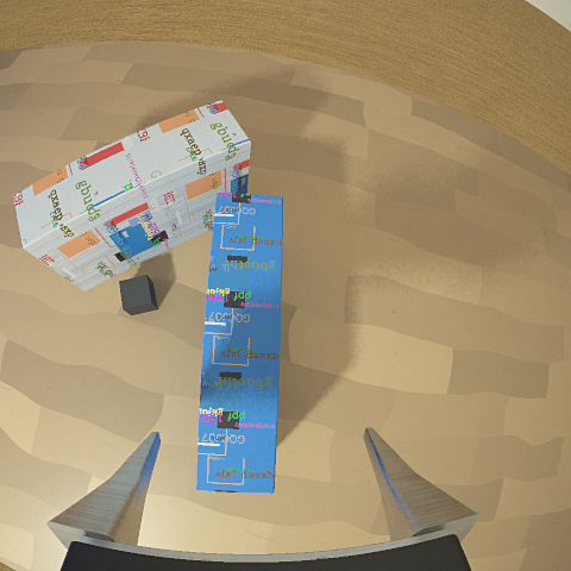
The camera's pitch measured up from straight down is 18 deg.
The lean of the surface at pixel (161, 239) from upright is 0 deg.
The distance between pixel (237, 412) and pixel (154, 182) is 5.3 in.
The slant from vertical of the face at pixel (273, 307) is 90 deg.
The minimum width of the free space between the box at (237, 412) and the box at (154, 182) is 0.5 in.
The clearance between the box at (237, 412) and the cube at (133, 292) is 1.8 in.
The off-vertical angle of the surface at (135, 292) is 90 deg.
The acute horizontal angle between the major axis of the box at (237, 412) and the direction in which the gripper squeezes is 87 deg.
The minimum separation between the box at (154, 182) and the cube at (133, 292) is 0.6 in.
